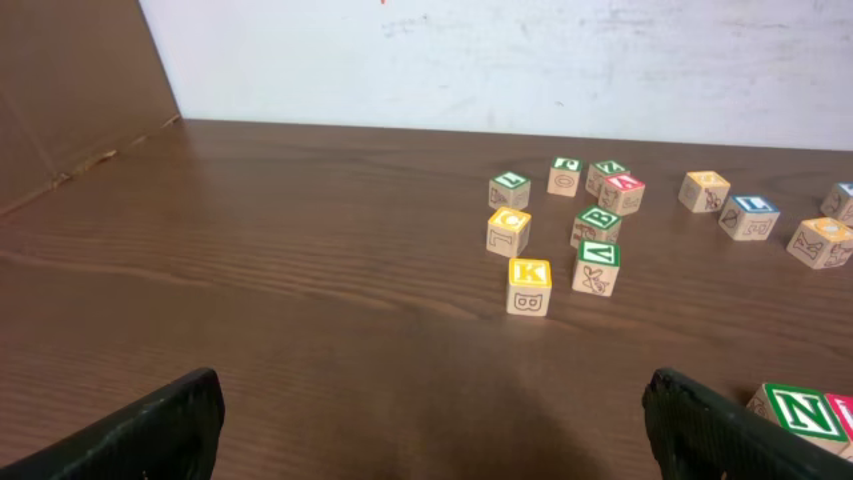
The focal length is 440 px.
<question>Should the wooden cube near x=596, y=266 go left or right if it is to be horizontally centred in this photo?
[a] left [b] right</question>
<answer>[a] left</answer>
<question>Is the block near x=528, y=288 narrow enough to fit in a gripper that opens to 1.3 centimetres?
[a] Yes [b] No</question>
<answer>[b] No</answer>
<question>Is the gripper opening of 5 centimetres too narrow to fit around the wooden cube near x=596, y=266?
[a] Yes [b] No</question>
<answer>[b] No</answer>
